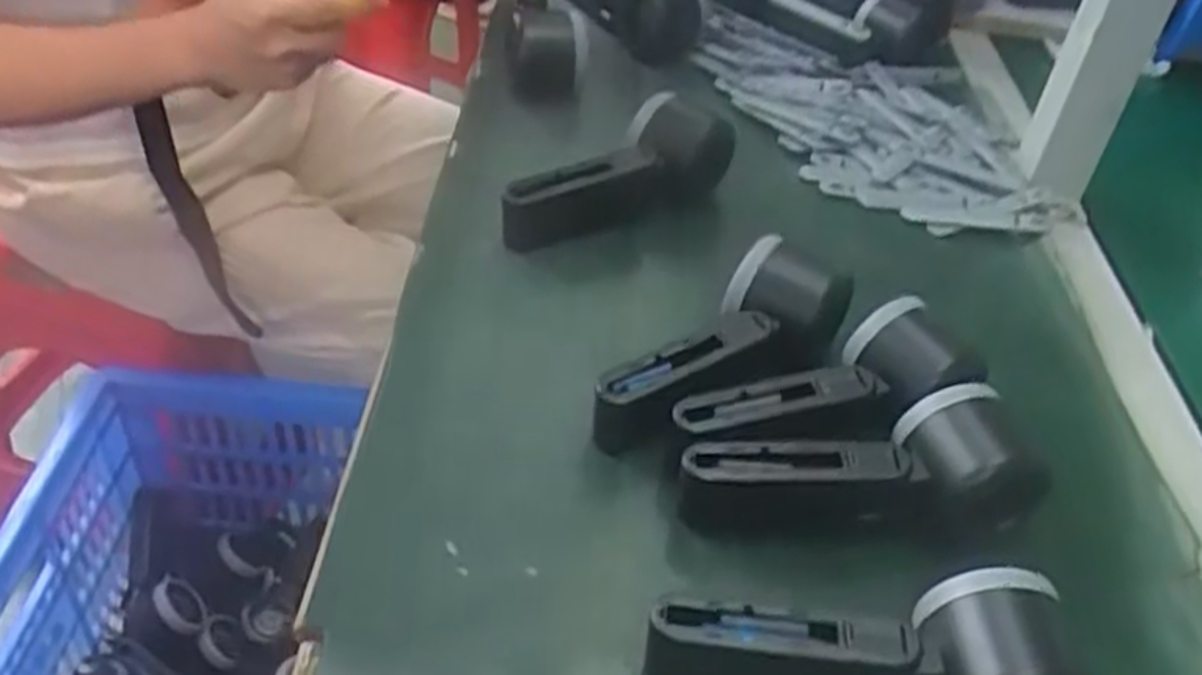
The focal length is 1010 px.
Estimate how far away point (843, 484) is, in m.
0.445
